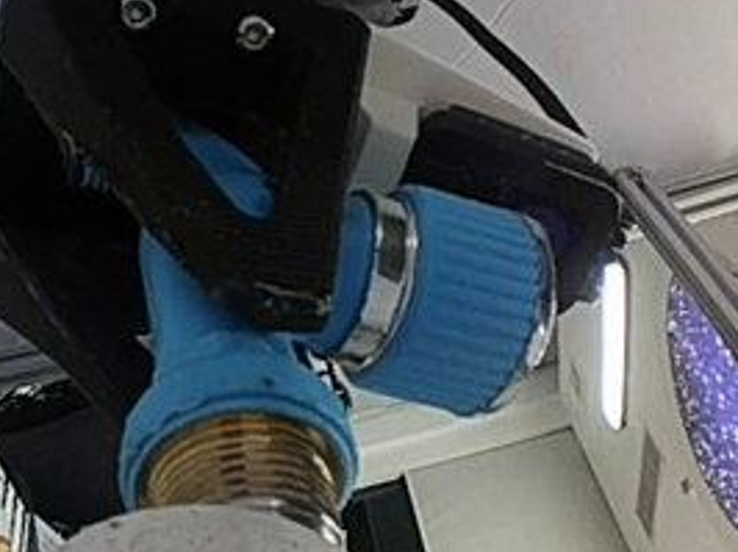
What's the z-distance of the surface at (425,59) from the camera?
0.213 m
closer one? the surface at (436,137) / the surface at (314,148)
The surface at (314,148)
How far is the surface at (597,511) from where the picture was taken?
5.764 m
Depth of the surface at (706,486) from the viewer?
3.698 m
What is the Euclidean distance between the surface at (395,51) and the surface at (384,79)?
0.009 m
